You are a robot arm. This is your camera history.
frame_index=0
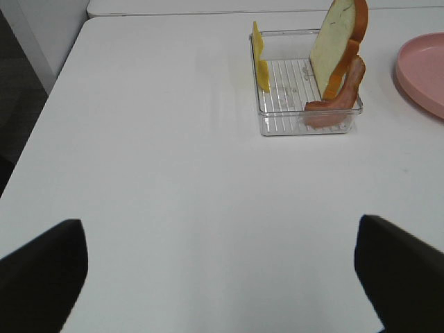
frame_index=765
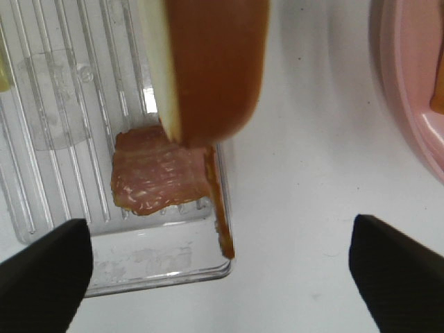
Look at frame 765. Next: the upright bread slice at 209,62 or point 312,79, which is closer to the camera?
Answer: the upright bread slice at 209,62
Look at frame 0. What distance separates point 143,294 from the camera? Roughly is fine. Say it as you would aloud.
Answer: three hundred forty-three millimetres
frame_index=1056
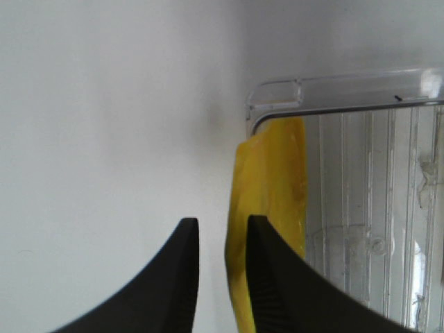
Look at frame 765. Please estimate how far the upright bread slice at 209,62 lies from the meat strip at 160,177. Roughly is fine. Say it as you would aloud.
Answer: one hundred twenty-six millimetres
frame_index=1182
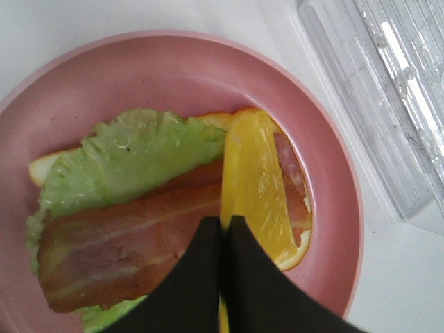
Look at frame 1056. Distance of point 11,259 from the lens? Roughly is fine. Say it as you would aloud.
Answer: two hundred seven millimetres
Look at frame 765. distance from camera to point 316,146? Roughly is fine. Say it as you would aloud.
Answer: two hundred three millimetres
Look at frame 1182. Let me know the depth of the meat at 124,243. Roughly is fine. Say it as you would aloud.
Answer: one hundred fifty-eight millimetres
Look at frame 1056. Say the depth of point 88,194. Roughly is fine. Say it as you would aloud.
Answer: one hundred ninety-five millimetres
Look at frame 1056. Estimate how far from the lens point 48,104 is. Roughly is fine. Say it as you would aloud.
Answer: one hundred eighty-four millimetres
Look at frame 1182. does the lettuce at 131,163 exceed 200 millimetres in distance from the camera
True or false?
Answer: false
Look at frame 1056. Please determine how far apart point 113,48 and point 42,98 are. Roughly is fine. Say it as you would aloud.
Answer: forty-eight millimetres
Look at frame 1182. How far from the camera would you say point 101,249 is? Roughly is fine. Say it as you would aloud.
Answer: one hundred fifty-five millimetres
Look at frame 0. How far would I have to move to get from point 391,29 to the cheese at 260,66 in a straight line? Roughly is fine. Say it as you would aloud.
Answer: three hundred one millimetres
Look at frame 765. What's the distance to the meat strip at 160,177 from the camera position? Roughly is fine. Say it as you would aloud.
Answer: one hundred eighty-two millimetres
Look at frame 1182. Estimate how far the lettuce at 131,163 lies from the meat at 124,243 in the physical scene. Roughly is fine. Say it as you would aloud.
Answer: thirty-seven millimetres
